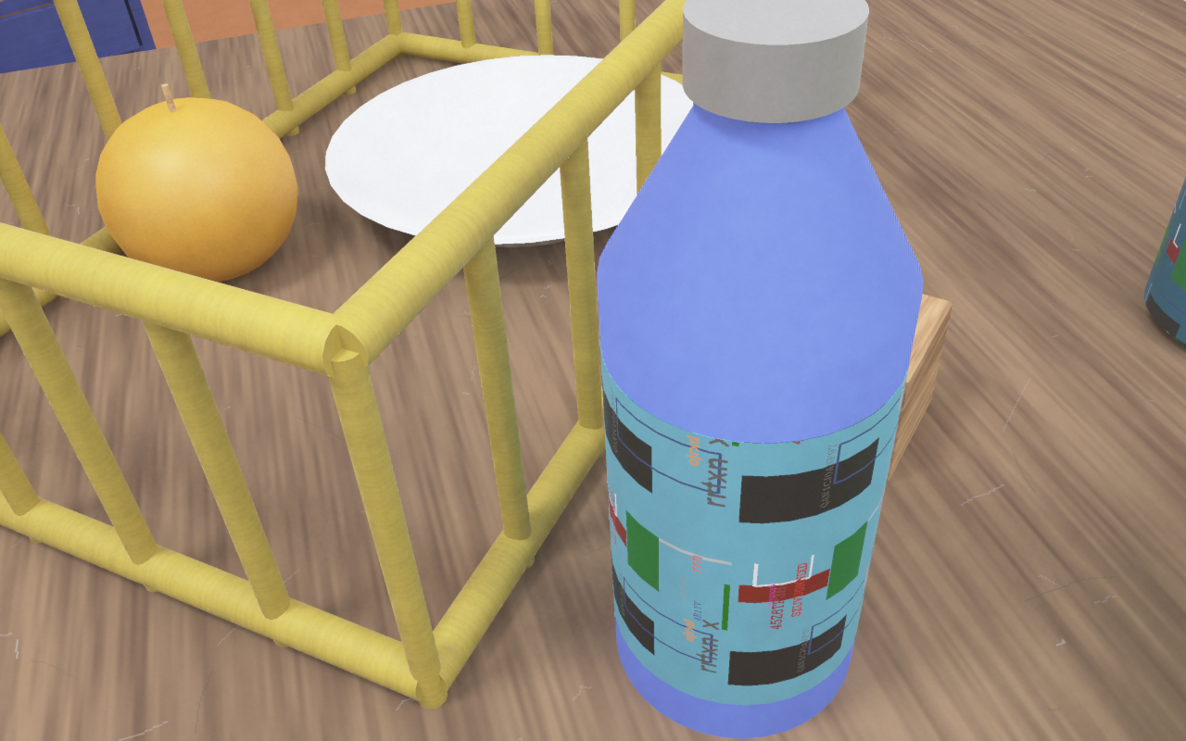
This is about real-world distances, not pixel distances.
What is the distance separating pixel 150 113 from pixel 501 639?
243 millimetres

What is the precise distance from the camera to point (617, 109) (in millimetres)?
493

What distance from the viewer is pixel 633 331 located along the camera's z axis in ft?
0.619

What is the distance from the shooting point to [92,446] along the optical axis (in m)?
0.262

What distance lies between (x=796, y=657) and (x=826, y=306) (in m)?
0.096

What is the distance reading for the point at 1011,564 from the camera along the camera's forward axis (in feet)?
0.958

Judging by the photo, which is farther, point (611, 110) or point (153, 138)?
point (153, 138)

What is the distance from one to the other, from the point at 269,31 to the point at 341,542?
0.279 m

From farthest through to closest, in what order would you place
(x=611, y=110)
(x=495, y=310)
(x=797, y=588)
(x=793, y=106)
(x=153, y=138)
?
(x=153, y=138)
(x=611, y=110)
(x=495, y=310)
(x=797, y=588)
(x=793, y=106)

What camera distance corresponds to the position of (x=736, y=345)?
179 mm

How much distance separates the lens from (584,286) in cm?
28.8

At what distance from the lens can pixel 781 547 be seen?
0.209 m

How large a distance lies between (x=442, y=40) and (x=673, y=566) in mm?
418

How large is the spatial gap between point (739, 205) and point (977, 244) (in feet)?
0.897

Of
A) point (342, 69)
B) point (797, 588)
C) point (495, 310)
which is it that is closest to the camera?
point (797, 588)

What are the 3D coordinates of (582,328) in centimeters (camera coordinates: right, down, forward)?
(-0.3, -1.2, 29.7)

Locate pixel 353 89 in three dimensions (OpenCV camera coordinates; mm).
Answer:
(-126, -148, 546)

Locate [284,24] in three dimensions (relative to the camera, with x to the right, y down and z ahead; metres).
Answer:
(-0.791, -0.888, 2.658)

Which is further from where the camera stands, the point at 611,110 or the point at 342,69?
the point at 342,69

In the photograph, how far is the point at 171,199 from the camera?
0.371 metres

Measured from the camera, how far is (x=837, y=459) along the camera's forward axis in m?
0.196

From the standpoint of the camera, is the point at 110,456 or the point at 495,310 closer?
the point at 495,310

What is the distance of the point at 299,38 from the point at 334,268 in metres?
0.250
